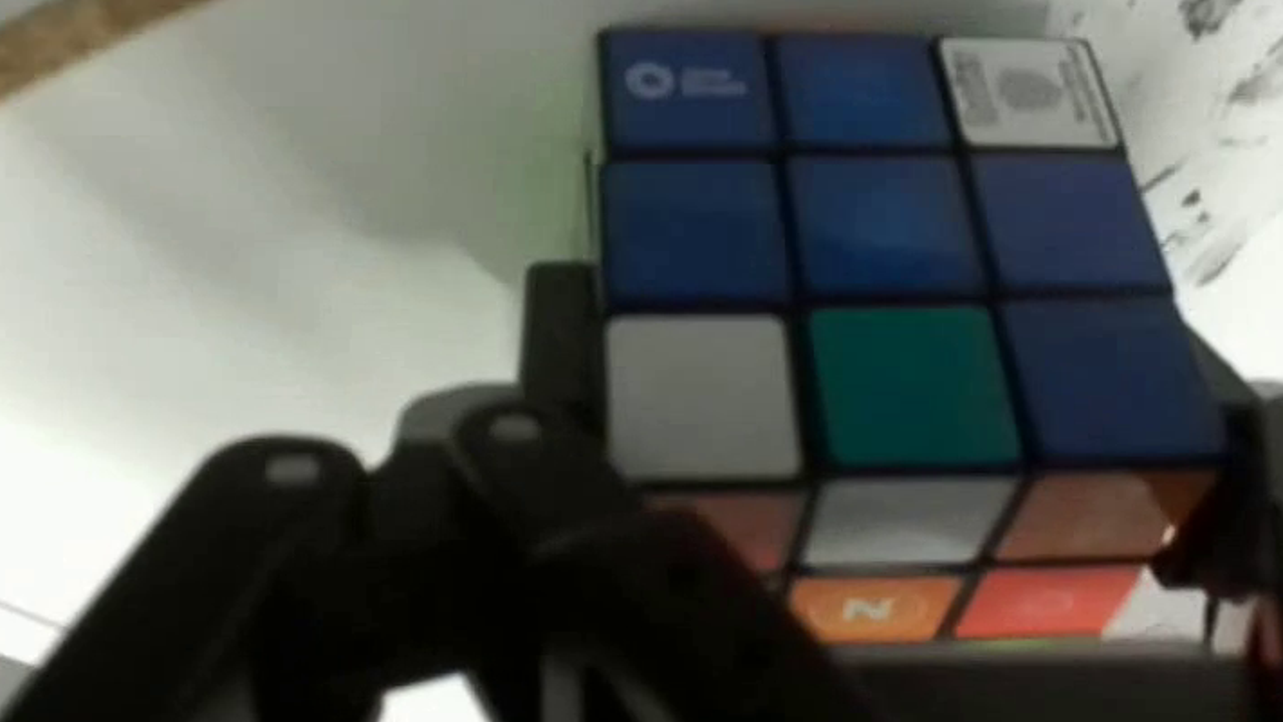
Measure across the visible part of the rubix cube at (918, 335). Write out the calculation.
True span ≈ 6.0 cm
Edges: (603, 335), (1190, 335)
Span in pixels = 1190 - 603 = 587 px
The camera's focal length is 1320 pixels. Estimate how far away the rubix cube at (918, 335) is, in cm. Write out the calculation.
Distance = focal length · true span / span in pixels = 1320 · 6.0 / 587 = 13.5 cm
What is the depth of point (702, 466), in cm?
12.5
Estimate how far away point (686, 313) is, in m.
0.134
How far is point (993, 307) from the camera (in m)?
0.137
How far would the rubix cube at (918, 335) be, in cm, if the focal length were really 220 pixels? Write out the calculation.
Distance = focal length · true span / span in pixels = 220 · 6.0 / 587 = 2.2 cm
